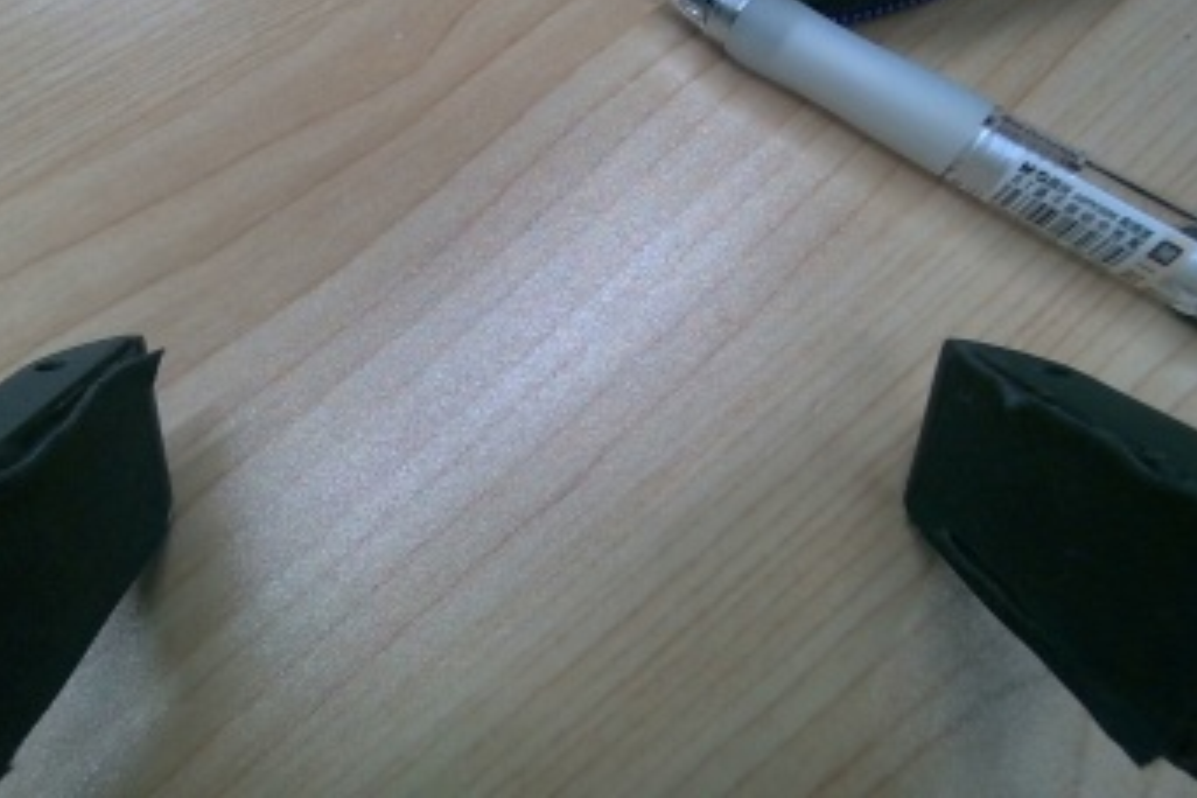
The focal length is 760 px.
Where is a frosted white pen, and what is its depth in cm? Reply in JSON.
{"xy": [1142, 239], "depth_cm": 10.4}
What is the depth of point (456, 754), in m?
0.087
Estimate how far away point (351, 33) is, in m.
0.127
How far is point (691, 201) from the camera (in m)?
0.115
